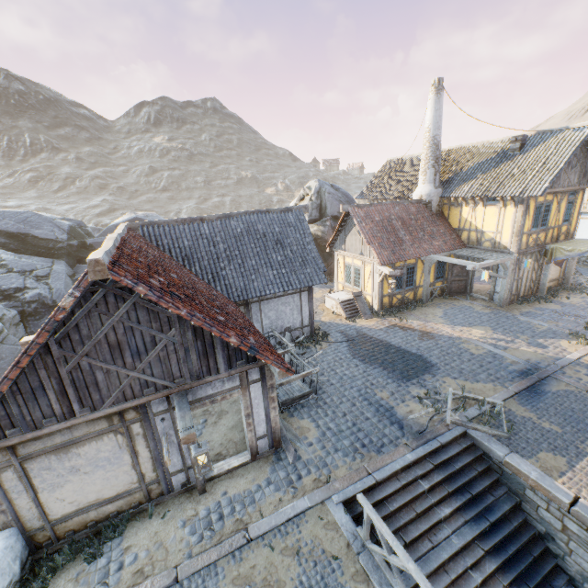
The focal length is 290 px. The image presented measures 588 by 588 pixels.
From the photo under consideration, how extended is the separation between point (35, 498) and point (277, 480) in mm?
4979

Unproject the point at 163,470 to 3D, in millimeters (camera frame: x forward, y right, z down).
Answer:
(6824, -3039, 4105)

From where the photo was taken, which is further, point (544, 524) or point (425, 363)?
point (425, 363)

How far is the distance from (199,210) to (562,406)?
186ft

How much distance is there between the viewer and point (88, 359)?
17.3ft

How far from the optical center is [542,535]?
7168 millimetres

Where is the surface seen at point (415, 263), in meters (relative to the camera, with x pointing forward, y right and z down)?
(16.61, 6.88, -1.74)

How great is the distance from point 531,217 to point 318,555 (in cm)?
1744

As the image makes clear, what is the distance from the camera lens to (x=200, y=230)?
12.0m

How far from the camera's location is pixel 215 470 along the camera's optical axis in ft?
24.9

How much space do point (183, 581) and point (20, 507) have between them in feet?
11.4

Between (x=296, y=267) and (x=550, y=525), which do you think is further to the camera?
(x=296, y=267)

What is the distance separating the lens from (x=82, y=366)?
5281 mm

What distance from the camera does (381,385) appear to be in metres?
10.6

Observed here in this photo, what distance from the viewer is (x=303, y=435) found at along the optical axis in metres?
8.66

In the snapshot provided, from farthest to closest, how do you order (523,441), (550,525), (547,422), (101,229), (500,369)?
(101,229) → (500,369) → (547,422) → (523,441) → (550,525)

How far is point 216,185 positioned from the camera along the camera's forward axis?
71.6m

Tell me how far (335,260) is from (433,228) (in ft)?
19.9

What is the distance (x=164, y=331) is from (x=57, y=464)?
134 inches

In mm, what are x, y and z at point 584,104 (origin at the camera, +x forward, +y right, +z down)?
(77938, 77085, -50294)

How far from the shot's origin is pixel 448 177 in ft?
60.3

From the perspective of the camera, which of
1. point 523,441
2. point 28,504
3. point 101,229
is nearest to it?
point 28,504

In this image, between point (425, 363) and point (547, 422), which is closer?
point (547, 422)
